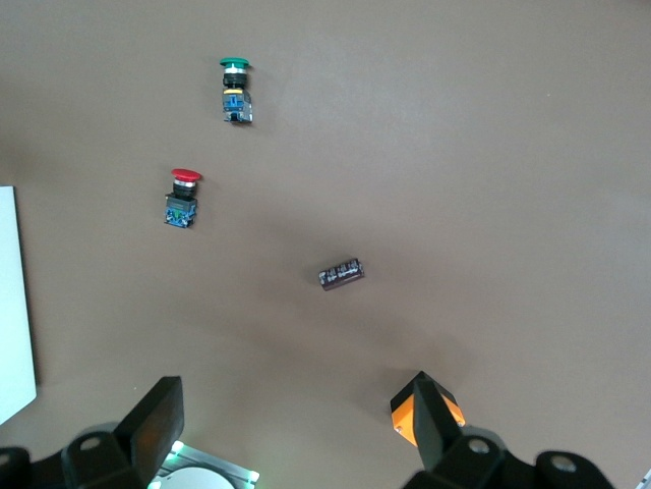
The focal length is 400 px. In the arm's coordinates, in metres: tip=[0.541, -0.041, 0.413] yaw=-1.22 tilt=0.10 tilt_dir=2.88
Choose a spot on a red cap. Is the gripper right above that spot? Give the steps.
Red cap: pixel (184, 175)
Where the gripper would land: (334, 230)
Offset right in the image ≈ -0.204 m
Offset up in the image ≈ 0.081 m
Image right, in the arm's axes = (cos(yaw), sin(yaw)) = (cos(-1.22), sin(-1.22)) = (0.344, -0.939)
Image up, in the arm's axes = (-sin(yaw), cos(yaw)) = (0.939, 0.344)
Move = offset right * image right + offset up * image up = -0.204 * (0.344, -0.939) + 0.081 * (0.939, 0.344) = (0.006, 0.219) m
Goal = tip + move = (0.541, -0.041) + (0.006, 0.219) = (0.547, 0.178) m
Length of the move = sqrt(0.006^2 + 0.219^2) = 0.219 m
Lined up (within 0.02 m)? 0.219 >= 0.02, so no
